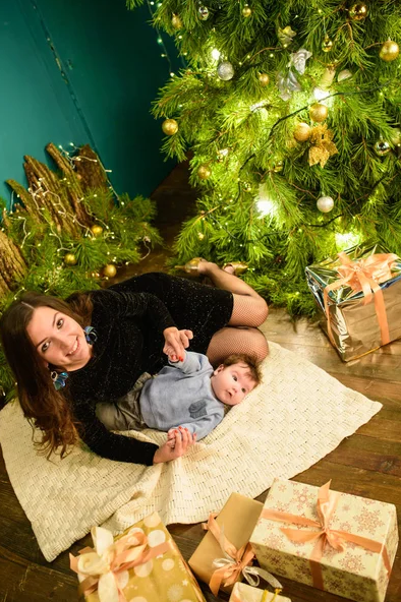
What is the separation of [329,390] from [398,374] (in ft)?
0.86

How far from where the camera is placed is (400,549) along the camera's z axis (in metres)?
1.40

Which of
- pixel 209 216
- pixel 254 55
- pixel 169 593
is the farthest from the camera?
pixel 209 216

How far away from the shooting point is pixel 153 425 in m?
1.95

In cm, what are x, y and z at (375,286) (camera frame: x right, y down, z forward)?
(62, -5, 184)

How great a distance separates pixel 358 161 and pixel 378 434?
3.56 ft

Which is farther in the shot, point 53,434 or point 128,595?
point 53,434

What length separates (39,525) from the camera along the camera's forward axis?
1782 mm

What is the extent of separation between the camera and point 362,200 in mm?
2147

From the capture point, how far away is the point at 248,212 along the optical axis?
2263 millimetres

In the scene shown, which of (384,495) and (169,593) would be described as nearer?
(169,593)

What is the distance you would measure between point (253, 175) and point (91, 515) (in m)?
1.50

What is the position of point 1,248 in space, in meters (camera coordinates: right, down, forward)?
(-0.99, -0.26, 2.55)

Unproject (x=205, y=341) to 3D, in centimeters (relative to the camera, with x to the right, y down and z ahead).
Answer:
(2, 17, 212)

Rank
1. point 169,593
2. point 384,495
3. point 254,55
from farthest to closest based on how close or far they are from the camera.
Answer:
point 254,55, point 384,495, point 169,593

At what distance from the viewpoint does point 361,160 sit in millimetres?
2043

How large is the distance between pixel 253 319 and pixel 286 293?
26 cm

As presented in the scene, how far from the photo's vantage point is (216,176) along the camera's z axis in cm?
241

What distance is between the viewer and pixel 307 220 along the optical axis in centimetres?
223

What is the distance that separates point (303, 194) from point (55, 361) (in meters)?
1.25

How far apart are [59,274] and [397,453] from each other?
1855 mm

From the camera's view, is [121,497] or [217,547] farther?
[121,497]

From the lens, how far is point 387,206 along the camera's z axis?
2.14 meters
